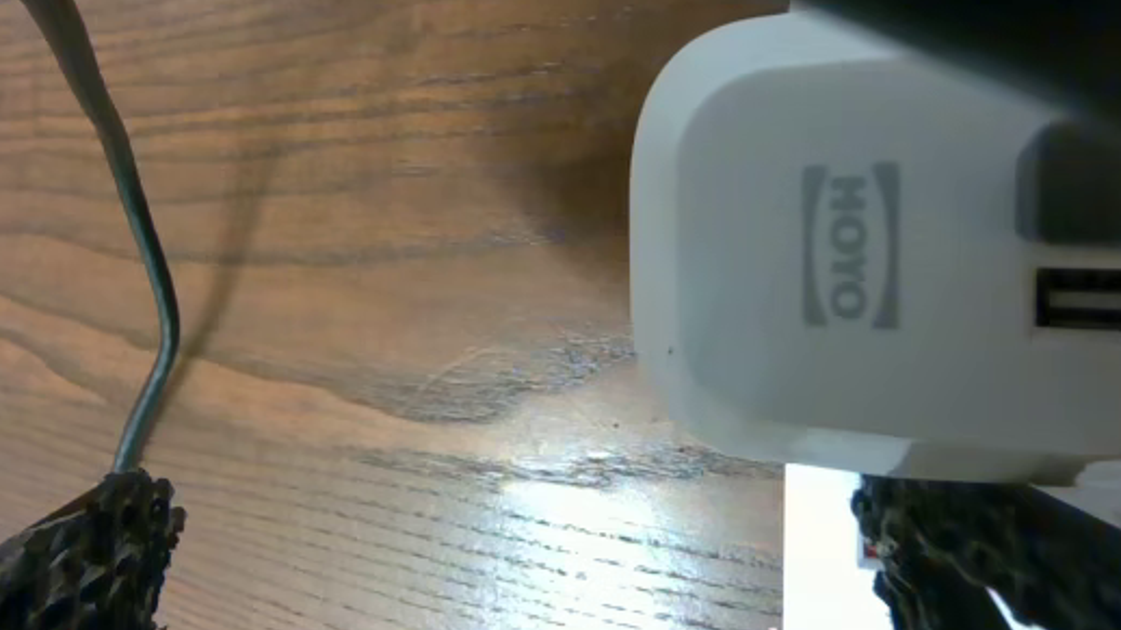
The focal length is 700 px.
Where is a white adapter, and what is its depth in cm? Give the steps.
Pixel: (877, 338)
Edges: (908, 53), (908, 475)
Span in the image = 475 − 53 = 422 px
Real span ≈ 4.2 cm
Depth = focal length × real span / span in the image = 700 × 4.2 / 422 = 7.0 cm
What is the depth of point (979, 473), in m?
0.067
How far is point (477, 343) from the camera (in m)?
0.156
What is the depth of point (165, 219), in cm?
19.9
